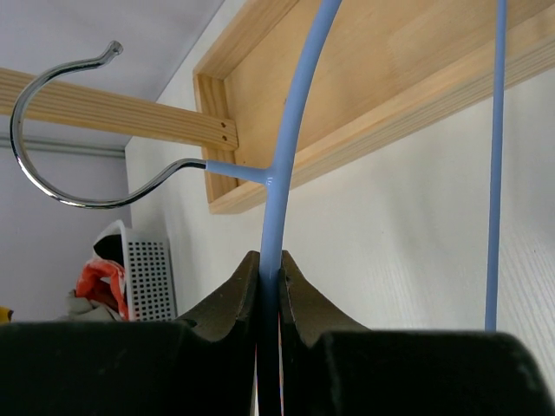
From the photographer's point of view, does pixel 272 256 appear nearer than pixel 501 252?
Yes

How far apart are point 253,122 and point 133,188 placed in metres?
0.563

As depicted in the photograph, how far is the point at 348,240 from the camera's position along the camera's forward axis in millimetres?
367

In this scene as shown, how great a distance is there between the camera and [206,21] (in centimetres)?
62.7

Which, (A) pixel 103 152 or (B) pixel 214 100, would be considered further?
(A) pixel 103 152

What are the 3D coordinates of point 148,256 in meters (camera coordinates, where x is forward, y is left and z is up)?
(0.682, 0.259, -0.091)

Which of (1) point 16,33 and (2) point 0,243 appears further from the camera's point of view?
(2) point 0,243

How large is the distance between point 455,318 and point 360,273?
10.0 cm

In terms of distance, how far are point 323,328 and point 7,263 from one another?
98.6 centimetres

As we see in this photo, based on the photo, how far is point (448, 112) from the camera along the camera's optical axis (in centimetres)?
27.7

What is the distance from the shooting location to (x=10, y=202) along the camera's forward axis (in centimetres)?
84.1

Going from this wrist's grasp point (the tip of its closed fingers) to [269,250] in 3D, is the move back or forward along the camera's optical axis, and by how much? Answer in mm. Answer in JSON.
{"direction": "back", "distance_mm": 35}

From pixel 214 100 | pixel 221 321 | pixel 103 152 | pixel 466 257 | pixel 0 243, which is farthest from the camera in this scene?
pixel 103 152

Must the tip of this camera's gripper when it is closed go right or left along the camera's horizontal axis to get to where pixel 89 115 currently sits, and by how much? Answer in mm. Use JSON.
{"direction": "left", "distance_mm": 213}

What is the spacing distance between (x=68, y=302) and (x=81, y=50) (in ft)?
1.559

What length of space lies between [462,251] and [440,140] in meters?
0.096

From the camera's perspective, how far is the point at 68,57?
2.161 feet

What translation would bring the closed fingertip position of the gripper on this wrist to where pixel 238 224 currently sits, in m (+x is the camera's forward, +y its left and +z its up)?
(0.380, 0.056, -0.001)

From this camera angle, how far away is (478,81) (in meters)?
0.237

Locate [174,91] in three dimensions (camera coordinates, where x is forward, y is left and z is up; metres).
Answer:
(0.720, 0.218, 0.255)

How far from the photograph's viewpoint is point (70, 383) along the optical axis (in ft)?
0.098

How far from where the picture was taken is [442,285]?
0.946ft

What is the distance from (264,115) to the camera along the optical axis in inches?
18.61

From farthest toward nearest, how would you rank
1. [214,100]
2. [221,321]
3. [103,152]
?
1. [103,152]
2. [214,100]
3. [221,321]

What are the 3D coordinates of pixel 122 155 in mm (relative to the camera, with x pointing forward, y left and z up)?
(1045, 478, 171)

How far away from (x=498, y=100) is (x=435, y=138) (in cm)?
5.5

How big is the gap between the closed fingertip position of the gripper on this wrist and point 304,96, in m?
0.068
